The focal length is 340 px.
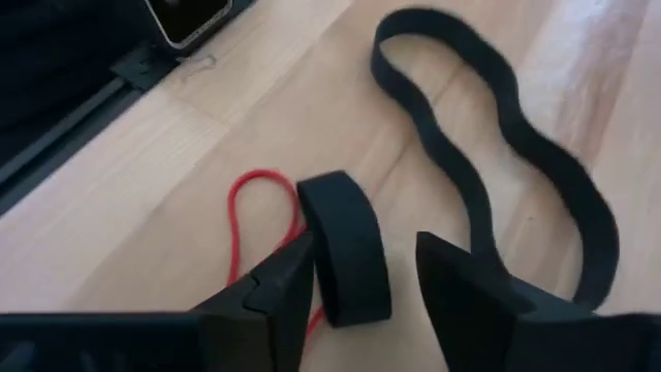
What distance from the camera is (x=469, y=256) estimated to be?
0.084 meters

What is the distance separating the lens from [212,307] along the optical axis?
0.062 meters

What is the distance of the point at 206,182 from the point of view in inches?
4.70

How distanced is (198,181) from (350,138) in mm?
58

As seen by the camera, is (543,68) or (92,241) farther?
(543,68)

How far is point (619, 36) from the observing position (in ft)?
0.514

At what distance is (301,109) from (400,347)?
0.301 feet

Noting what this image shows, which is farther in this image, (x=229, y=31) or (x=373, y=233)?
(x=229, y=31)

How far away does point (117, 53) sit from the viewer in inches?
5.57

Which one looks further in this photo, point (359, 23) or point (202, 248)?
point (359, 23)

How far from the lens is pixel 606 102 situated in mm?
140

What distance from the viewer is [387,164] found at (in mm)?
124

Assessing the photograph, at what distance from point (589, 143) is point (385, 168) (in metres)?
0.083

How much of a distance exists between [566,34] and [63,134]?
0.220 metres

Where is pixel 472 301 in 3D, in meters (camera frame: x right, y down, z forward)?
(0.029, 0.024, 0.070)

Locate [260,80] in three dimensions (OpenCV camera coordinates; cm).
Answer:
(-3.0, -4.4, 13.9)

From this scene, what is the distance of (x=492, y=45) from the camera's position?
0.472 ft

